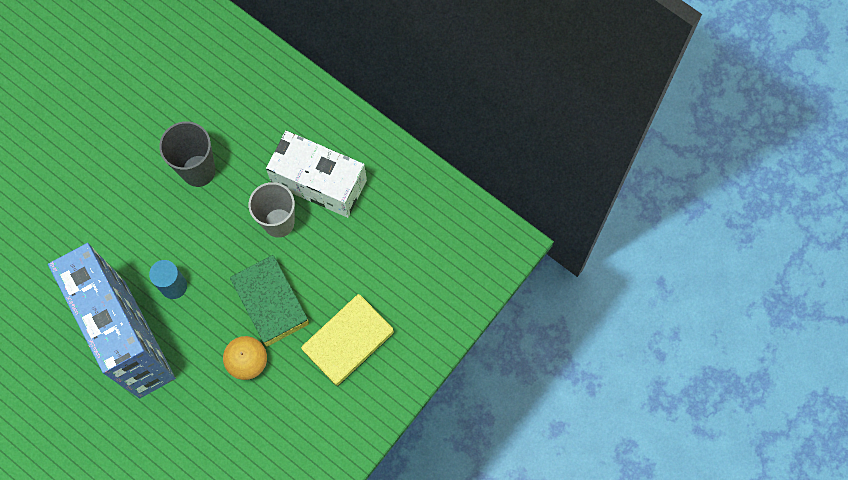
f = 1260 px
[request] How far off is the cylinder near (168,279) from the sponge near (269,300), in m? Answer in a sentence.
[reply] The segment joining the sponge near (269,300) and the cylinder near (168,279) has a length of 0.15 m.
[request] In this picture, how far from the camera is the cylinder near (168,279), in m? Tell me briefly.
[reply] The cylinder near (168,279) is at a depth of 1.78 m.
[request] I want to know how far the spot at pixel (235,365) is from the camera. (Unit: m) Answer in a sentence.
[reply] The range from the camera to the spot at pixel (235,365) is 1.77 m.
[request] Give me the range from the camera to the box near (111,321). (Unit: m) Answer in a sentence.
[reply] The range from the camera to the box near (111,321) is 1.62 m.
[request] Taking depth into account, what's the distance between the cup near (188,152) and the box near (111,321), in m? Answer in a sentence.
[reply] The distance of the cup near (188,152) from the box near (111,321) is about 0.36 m.
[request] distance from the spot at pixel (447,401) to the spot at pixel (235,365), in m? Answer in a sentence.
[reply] Taking depth into account, the spot at pixel (447,401) and the spot at pixel (235,365) are 0.91 m apart.
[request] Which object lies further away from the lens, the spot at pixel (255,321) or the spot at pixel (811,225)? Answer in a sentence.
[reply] From the camera's viewpoint, the farther of the spot at pixel (255,321) and the spot at pixel (811,225) is the spot at pixel (811,225).
